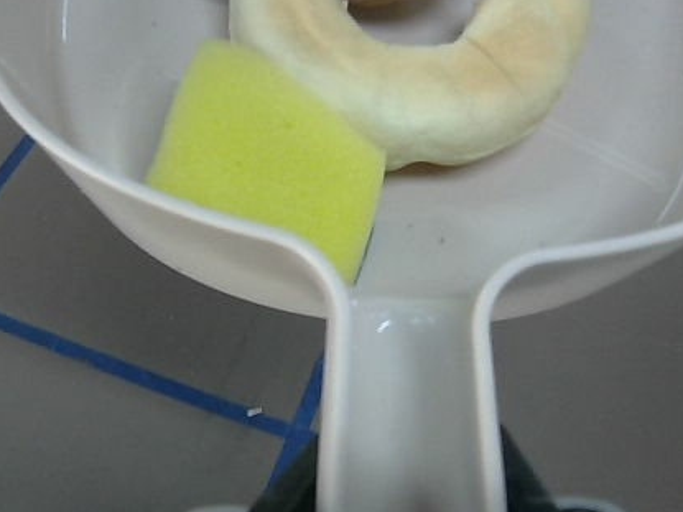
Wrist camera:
How far is the spot at 333,229 from me, looking through this camera in metres? Just the number.

0.191

Which one is deeper in the image, the spot at 428,124 or the spot at 292,364?

spot at 292,364

Find the distance between the spot at 275,211 and the camera. Answer in metres. Just the number.

0.188

Does the spot at 599,30 appear closer to the camera than the spot at 624,359 in this picture? True or false?

True

What's the distance from my viewpoint to the spot at 594,229 in metres? Just the number.

0.208

How far apart are the spot at 292,364 and the spot at 599,30 in real space, point to point in metres? Just the number.

0.262

Estimate the true distance between the spot at 333,229 and the spot at 428,124. Answer in metres. Just the number.

0.037

Distance between the spot at 275,211 and the spot at 624,359 please
Answer in metres. Just the number.

0.331

